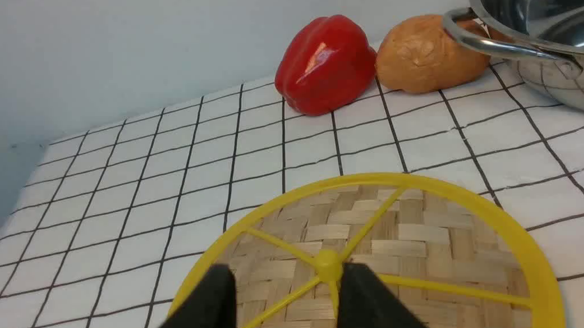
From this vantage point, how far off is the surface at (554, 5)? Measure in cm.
Roughly 44.8 centimeters from the viewpoint.
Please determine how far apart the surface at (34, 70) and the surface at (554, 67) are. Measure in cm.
About 49.4 centimeters apart.
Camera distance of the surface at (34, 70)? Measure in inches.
About 21.7 inches from the camera.
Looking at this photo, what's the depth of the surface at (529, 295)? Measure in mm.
Its depth is about 257 millimeters.
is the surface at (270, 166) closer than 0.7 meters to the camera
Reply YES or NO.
YES
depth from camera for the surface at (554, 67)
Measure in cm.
It's 34.9 centimeters away.
